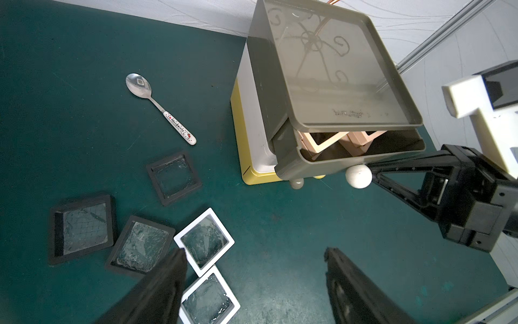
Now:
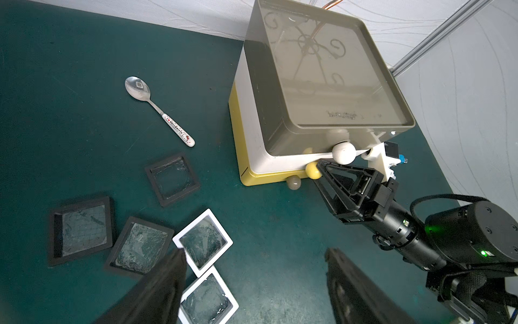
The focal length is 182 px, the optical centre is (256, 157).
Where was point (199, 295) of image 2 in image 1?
[201, 294]
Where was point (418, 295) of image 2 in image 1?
[421, 295]
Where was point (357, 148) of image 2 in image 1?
moved
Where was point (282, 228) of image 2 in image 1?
[284, 227]
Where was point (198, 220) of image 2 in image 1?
[200, 219]
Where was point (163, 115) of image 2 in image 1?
[165, 112]
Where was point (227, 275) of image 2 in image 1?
[229, 275]
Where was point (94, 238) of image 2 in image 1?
[95, 237]
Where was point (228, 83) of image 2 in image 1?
[230, 80]
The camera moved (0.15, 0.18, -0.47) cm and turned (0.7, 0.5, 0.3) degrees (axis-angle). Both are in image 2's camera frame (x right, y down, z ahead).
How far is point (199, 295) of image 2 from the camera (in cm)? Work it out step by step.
Same point in image 1: (201, 294)
Lens distortion: small, but non-square pixels can throw off triangulation
Estimated depth: about 27.6 cm
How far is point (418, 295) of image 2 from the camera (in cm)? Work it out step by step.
Same point in image 1: (421, 295)
Lens distortion: small, but non-square pixels can throw off triangulation
Estimated depth: about 39.7 cm
